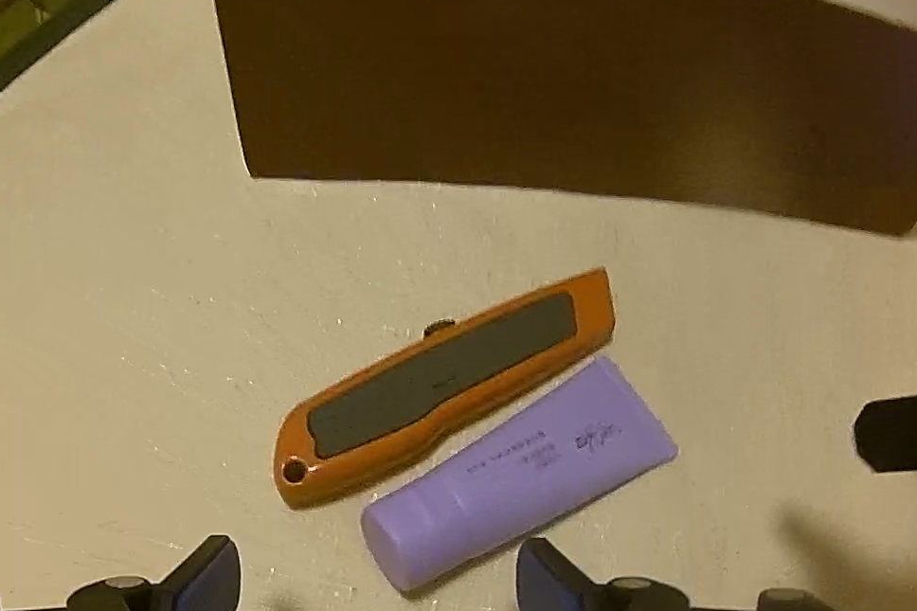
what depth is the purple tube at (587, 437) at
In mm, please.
212 mm
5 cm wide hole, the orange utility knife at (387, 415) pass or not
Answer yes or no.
yes
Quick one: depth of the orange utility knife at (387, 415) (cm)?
22.5 cm
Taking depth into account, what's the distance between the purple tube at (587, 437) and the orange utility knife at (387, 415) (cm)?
6.3 cm
